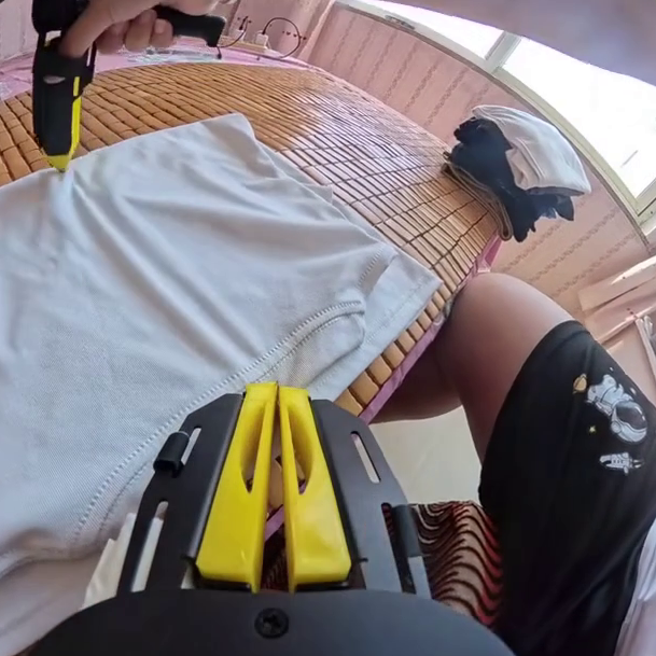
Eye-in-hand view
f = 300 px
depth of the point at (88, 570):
8.6 cm
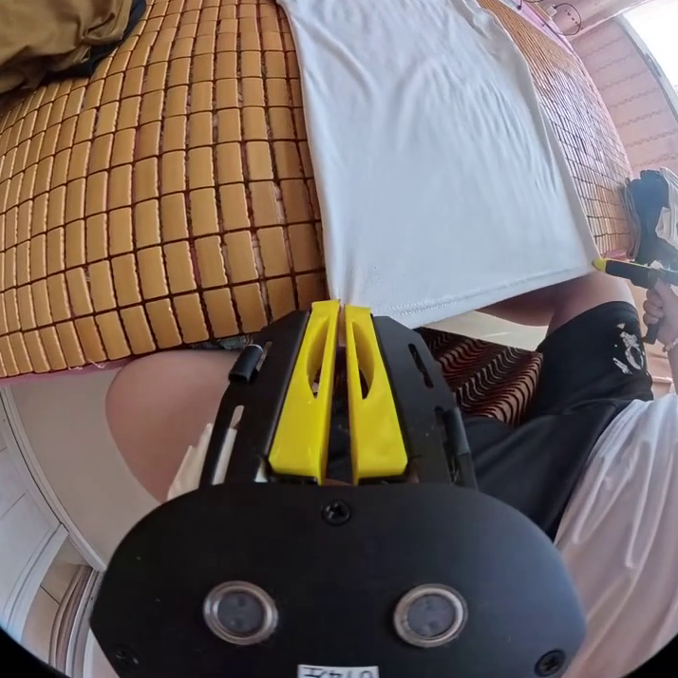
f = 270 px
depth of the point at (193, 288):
19.4 cm
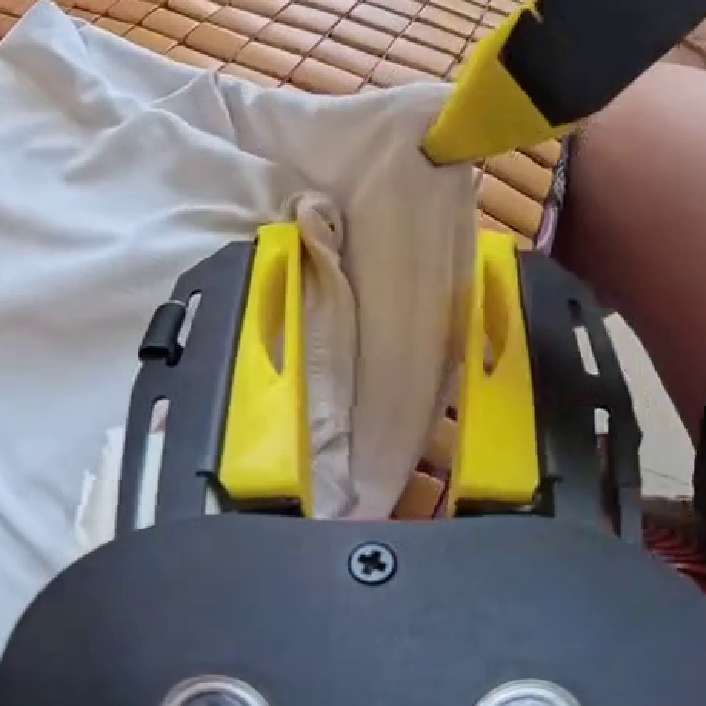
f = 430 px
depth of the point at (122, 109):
18.9 cm
